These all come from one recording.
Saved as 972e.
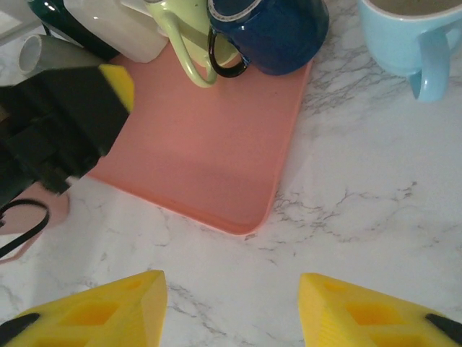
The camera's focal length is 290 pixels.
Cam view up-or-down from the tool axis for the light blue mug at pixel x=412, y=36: up
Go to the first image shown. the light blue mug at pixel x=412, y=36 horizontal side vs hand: right
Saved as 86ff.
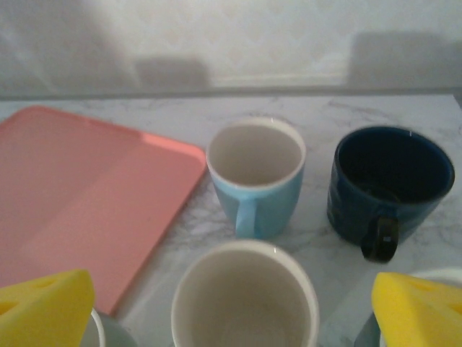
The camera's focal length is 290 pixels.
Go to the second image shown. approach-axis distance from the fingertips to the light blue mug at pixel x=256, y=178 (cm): 19
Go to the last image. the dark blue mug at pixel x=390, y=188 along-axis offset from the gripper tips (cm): 20
